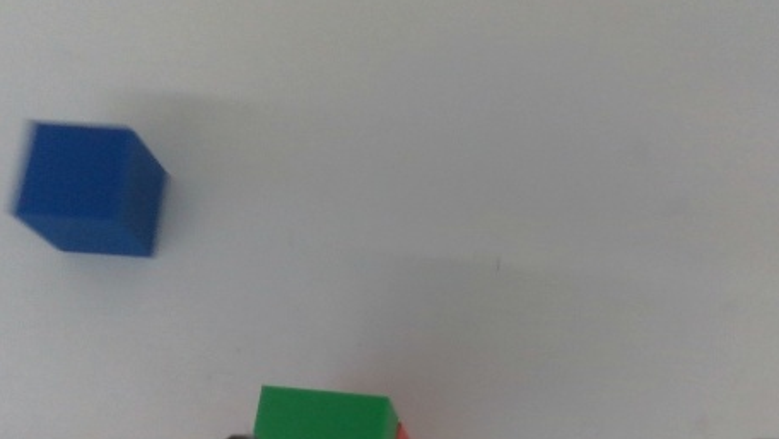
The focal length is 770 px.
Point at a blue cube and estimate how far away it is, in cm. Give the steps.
Location: (89, 202)
Edges: (22, 175), (161, 200)
Apparent size = √((161 - 22)² + (200 - 175)²) = 141 px
Actual size ≈ 6.9 cm
Depth = focal length · actual size / apparent size = 770 · 6.9 / 141 = 37.7 cm
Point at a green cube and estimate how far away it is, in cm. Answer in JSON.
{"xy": [323, 431], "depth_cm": 29.9}
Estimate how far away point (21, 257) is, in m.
0.42
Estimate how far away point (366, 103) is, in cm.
45.5
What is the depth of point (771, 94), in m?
0.47
